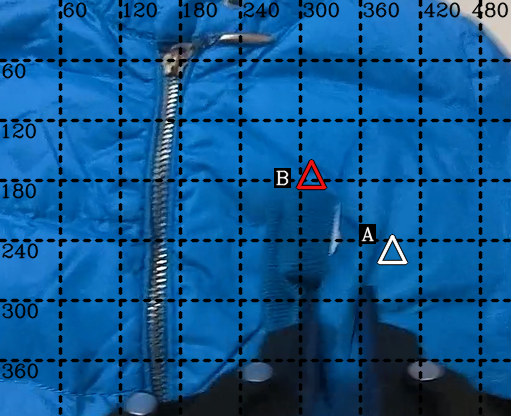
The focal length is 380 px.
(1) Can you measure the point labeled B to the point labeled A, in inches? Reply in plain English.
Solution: Approximately 1.8 inches.
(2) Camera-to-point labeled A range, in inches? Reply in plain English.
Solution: I'd say 5.7 inches.
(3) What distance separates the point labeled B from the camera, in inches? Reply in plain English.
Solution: About 6.1 inches from the camera.
